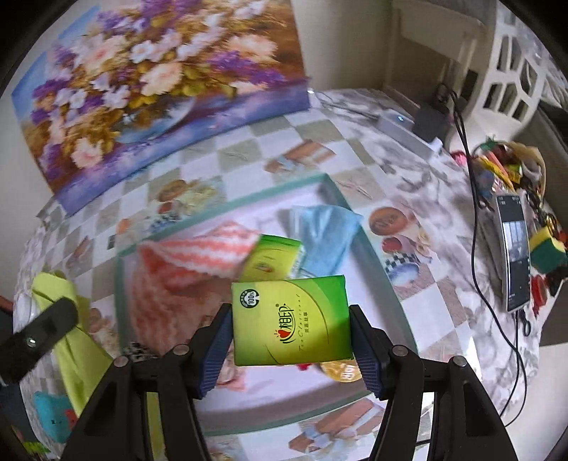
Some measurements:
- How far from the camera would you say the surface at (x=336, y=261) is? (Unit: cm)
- Close to 20.2 cm.
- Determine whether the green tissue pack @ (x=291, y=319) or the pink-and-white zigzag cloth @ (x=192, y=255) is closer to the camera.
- The green tissue pack is the nearer one.
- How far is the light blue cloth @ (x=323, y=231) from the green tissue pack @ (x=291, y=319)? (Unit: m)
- Best guess: 0.128 m.
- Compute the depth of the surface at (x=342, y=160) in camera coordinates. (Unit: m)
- I'd say 0.297 m.
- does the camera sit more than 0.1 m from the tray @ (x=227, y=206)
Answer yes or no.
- yes
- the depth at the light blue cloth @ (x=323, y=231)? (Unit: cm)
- Around 21.9 cm.
